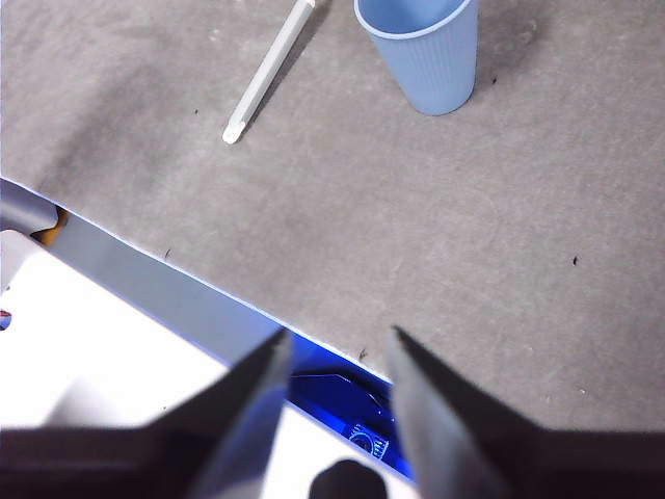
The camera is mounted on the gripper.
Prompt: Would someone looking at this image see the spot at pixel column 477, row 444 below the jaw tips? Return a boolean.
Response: True

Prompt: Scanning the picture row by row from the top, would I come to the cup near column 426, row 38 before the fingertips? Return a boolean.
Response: True

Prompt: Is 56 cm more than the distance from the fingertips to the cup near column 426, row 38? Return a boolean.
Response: True

